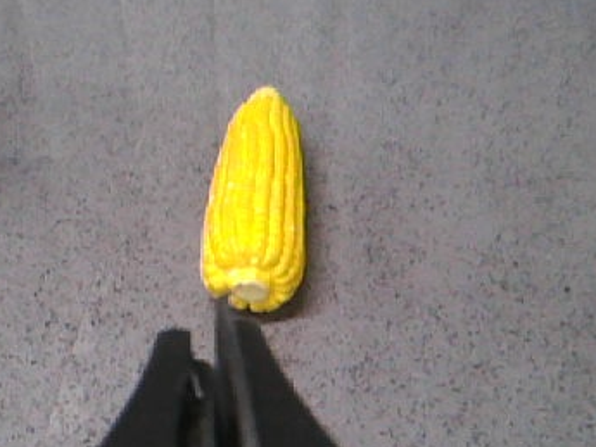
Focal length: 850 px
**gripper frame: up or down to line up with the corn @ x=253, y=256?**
down

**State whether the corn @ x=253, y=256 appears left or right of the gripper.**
right

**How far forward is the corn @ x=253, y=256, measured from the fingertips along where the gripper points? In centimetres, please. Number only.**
26.0

